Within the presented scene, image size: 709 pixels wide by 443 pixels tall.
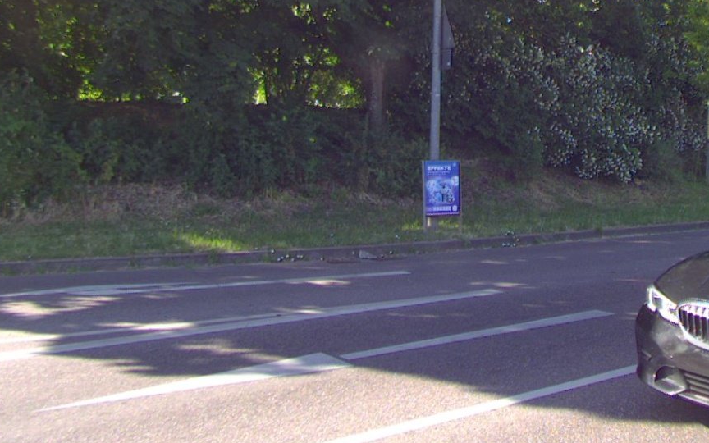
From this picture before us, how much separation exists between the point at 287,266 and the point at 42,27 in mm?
11489

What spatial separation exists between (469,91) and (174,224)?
873 cm

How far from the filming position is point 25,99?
14.2 meters

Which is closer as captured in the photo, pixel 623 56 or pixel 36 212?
pixel 36 212

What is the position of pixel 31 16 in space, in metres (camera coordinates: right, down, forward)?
(-6.81, -4.23, 17.98)

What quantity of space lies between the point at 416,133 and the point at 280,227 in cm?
640

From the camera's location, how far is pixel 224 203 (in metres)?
14.3

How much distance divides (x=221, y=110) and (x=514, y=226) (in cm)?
533

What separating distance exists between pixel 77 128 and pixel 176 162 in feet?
5.94

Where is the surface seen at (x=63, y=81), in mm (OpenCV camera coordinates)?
(-6118, -2888, 17995)

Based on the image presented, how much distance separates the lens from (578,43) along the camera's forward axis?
2289 centimetres

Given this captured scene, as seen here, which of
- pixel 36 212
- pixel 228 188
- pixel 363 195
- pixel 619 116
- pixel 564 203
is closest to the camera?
pixel 36 212

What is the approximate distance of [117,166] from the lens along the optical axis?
14.2 meters

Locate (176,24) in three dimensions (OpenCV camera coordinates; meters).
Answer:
(-2.73, -2.95, 12.79)

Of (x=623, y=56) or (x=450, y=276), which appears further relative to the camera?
(x=623, y=56)

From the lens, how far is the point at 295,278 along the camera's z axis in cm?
973

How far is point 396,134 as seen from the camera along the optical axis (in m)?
16.4

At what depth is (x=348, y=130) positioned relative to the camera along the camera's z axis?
16.0m

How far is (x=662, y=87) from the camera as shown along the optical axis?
77.7 ft

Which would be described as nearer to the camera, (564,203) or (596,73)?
(564,203)

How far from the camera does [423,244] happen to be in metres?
12.5

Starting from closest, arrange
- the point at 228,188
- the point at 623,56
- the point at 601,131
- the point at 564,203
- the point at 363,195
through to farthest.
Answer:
the point at 228,188
the point at 363,195
the point at 564,203
the point at 601,131
the point at 623,56

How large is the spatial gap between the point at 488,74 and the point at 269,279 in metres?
11.5
